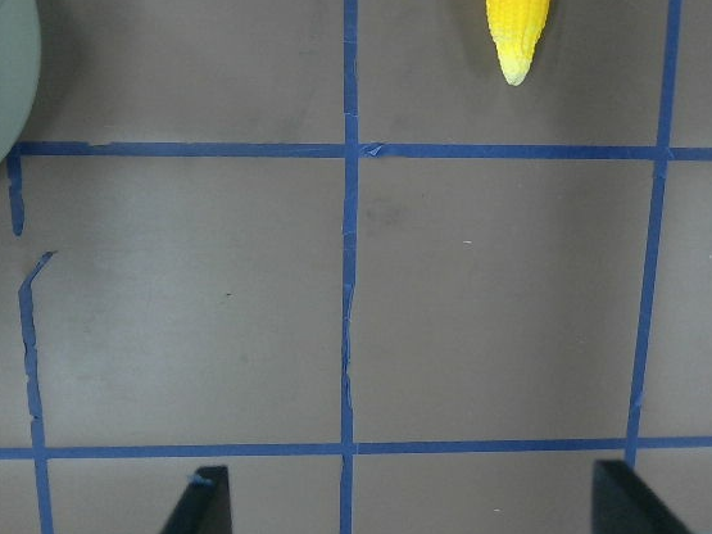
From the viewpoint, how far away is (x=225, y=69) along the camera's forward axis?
0.424 metres

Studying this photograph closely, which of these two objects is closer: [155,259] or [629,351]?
[155,259]

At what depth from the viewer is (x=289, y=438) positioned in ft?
1.587

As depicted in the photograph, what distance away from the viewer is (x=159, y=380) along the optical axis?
46.9 cm

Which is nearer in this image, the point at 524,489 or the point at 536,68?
the point at 536,68

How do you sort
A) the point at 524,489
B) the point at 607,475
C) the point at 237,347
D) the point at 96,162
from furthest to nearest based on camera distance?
the point at 524,489 > the point at 237,347 > the point at 96,162 > the point at 607,475

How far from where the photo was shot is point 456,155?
0.444m

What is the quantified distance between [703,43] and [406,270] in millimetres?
277

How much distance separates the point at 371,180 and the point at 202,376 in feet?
0.663

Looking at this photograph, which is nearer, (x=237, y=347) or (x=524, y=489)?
(x=237, y=347)

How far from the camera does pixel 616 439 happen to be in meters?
0.497

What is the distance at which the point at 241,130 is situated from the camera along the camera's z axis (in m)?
0.433

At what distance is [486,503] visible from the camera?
0.503m

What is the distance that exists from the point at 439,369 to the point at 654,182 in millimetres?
220

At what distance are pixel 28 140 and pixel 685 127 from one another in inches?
19.06

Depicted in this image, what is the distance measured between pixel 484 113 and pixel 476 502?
0.318 meters

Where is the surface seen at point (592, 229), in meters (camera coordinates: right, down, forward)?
(0.183, -0.029, 0.460)

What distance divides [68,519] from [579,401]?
0.428 metres

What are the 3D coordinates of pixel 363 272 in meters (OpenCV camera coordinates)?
(0.006, 0.004, 0.459)

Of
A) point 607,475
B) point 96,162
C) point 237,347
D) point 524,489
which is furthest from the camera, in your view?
point 524,489

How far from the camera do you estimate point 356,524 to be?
19.76 inches

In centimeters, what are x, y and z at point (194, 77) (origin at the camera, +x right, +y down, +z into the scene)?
(-11.5, -13.5, 42.5)

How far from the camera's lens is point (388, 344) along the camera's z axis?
1.547 feet
